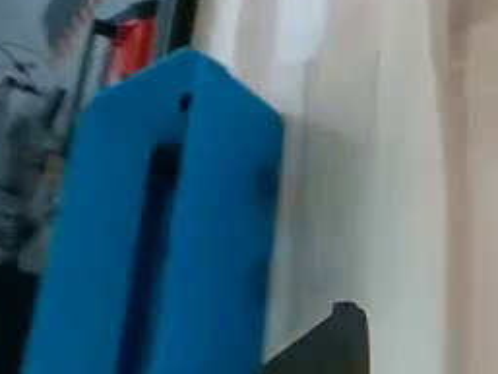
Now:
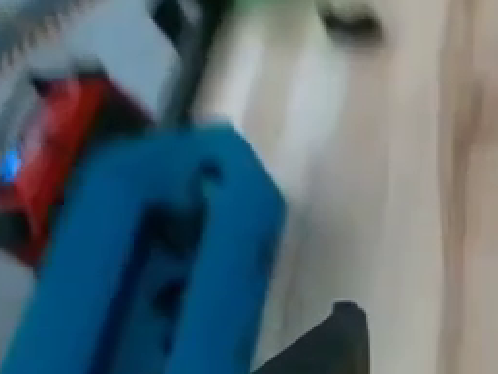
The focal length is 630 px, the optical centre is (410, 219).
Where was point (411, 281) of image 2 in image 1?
[413, 193]
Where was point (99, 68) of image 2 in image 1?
[153, 1]
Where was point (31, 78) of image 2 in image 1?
[97, 26]
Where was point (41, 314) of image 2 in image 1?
[62, 275]
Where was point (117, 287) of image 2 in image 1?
[139, 235]
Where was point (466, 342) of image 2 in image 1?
[474, 256]
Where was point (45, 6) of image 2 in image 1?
out of view
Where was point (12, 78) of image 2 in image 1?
[87, 29]
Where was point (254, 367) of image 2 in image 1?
[269, 303]
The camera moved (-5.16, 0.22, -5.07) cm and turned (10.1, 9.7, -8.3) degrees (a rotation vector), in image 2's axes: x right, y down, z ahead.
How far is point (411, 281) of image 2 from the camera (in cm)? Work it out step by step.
Same point in image 1: (413, 193)
Lens distortion: small
Corrected for the turn = (413, 193) rotated by (-10.1, -9.7, 8.3) degrees = (301, 298)
Parallax in x = 301 - 411 = -110 px
Pixels from centre = 301 - 410 = -109 px
Depth = (focal length * move right - pixels from centre * move ahead) / parallax = (630 * (-5.16) - (-109) * (-5.07)) / (-110) = (-3250.8 - 552.63) / (-110) = -3803.43 / (-110) = 34.6 cm
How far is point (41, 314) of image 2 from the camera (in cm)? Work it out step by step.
Same point in image 1: (62, 275)
Lens distortion: small
Corrected for the turn = (62, 275) rotated by (-10.1, -9.7, 8.3) degrees = (-119, 336)
Parallax in x = -119 - 41 = -160 px
Pixels from centre = -119 - 410 = -529 px
Depth = (focal length * move right - pixels from centre * move ahead) / parallax = (630 * (-5.16) - (-529) * (-5.07)) / (-160) = (-3250.8 - 2682.03) / (-160) = -5932.83 / (-160) = 37.1 cm
